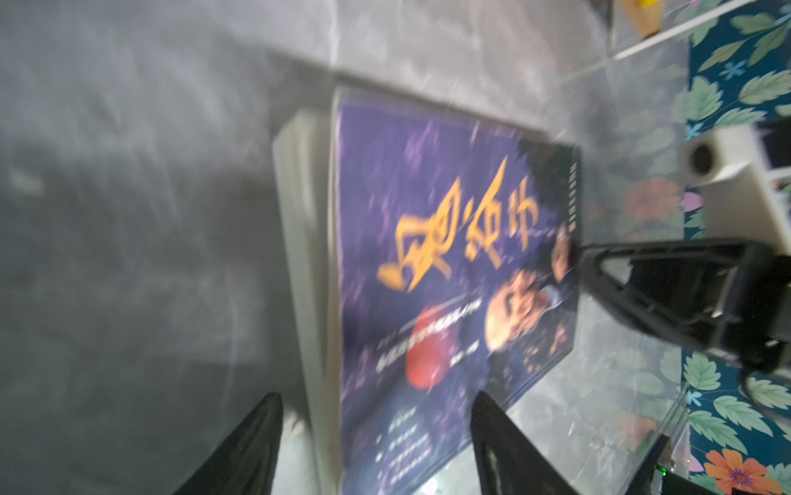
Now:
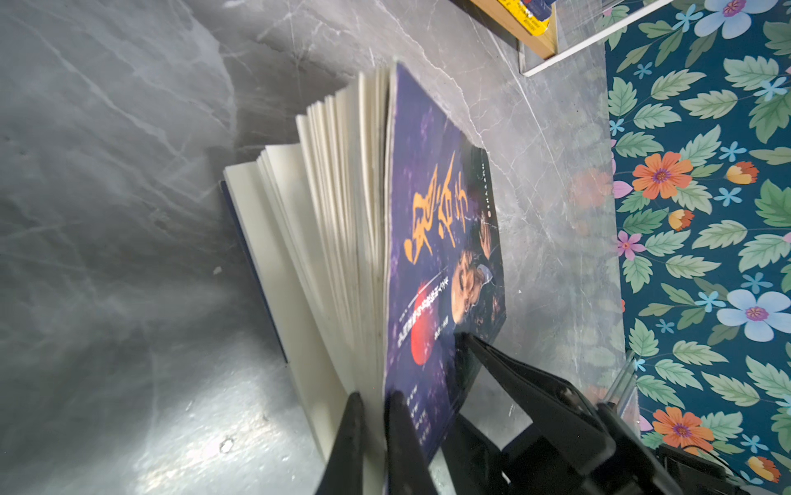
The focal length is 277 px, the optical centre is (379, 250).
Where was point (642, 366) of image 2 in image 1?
[697, 400]
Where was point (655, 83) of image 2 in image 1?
[746, 85]
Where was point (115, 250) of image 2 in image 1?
[210, 184]
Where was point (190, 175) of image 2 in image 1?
[290, 112]
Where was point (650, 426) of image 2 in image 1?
[701, 467]
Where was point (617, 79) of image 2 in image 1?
[698, 79]
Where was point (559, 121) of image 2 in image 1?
[639, 116]
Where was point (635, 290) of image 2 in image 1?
hidden
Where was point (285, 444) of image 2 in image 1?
hidden
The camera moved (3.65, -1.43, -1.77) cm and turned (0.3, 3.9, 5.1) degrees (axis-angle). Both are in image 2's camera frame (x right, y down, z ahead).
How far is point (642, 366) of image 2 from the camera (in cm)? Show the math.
Same point in image 1: (697, 400)
Lens distortion: small, but non-square pixels can throw off triangulation
Depth by eye ≈ 62.7 cm
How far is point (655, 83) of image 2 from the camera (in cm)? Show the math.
Same point in image 1: (746, 85)
Lens distortion: small, but non-square pixels can throw off triangulation
Depth by eye ≈ 56.3 cm
